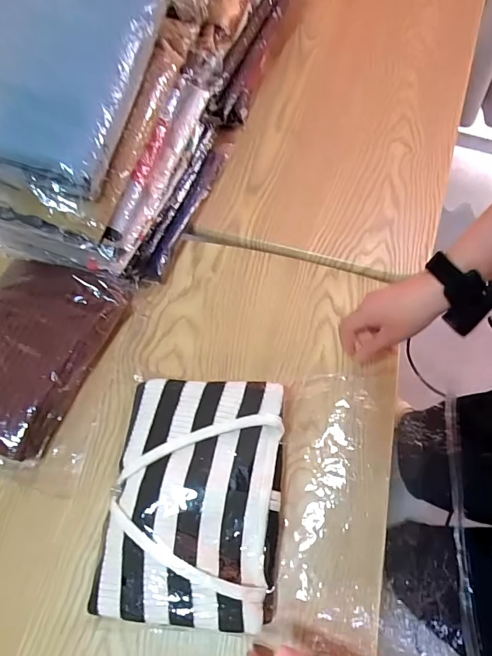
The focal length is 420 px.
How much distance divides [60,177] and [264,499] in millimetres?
369

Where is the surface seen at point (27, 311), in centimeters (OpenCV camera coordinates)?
(-25.8, -1.4, 52.0)

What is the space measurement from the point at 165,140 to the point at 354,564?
529 mm

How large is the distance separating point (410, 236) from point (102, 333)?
1.410 feet

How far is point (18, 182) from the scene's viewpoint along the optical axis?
1.541 ft

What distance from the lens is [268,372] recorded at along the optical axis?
520mm

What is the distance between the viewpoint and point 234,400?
44.5cm

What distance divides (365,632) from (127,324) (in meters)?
0.450

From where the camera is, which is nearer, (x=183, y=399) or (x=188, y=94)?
(x=183, y=399)

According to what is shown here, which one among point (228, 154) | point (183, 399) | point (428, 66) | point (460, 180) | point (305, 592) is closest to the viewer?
point (305, 592)

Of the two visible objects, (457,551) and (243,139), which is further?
(243,139)

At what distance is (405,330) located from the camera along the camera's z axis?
17.09 inches

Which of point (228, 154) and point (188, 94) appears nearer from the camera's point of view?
point (188, 94)

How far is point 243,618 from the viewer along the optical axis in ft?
1.162

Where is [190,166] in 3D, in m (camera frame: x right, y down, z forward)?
(-0.074, -0.219, 0.617)

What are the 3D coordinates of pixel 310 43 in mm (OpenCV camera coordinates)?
(120, -508, 816)

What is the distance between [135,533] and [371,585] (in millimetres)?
242

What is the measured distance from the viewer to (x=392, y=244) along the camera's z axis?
58.3 cm

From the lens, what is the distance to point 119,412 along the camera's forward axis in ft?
1.653

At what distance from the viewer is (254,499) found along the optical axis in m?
0.401

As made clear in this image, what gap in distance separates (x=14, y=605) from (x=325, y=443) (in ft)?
1.204

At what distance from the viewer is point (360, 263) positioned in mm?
578

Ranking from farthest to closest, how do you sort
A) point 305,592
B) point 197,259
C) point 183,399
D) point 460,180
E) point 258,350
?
1. point 460,180
2. point 197,259
3. point 258,350
4. point 183,399
5. point 305,592
